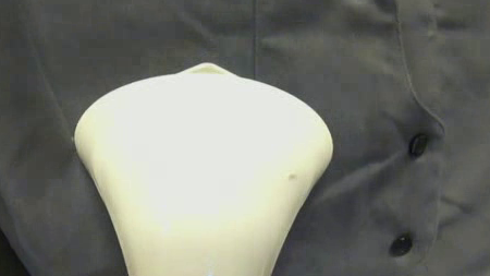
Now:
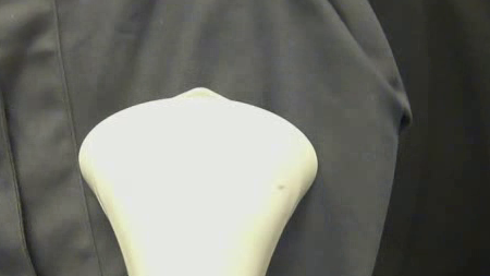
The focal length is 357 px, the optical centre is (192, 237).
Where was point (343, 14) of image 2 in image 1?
moved
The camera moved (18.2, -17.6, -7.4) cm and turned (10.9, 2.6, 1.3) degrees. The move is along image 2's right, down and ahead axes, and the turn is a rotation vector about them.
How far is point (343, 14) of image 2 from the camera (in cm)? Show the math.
In image 1: it moved, so can't triangulate
Depth: about 14.8 cm
